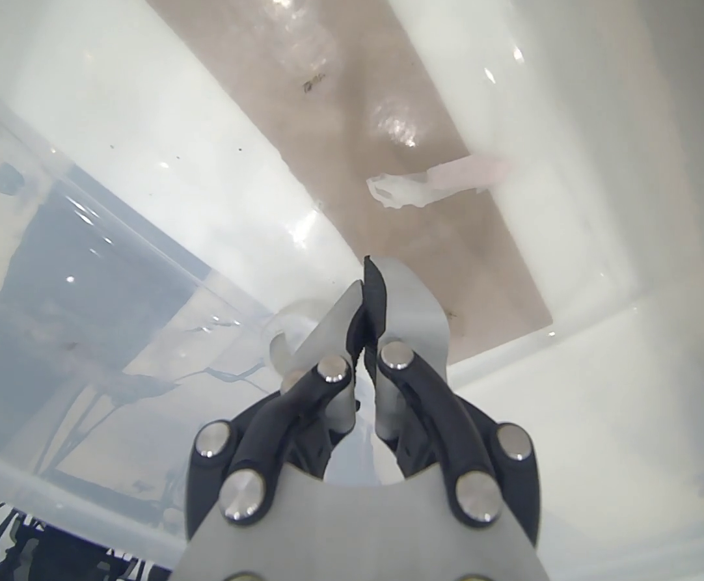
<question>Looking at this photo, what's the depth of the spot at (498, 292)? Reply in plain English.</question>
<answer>It's 5.6 inches away.</answer>
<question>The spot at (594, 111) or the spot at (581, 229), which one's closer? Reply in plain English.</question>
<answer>I'd say the spot at (594, 111).</answer>
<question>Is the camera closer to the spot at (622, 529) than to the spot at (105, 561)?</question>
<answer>Yes</answer>
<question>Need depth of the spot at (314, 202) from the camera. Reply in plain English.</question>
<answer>It's roughly 4.9 inches from the lens.</answer>
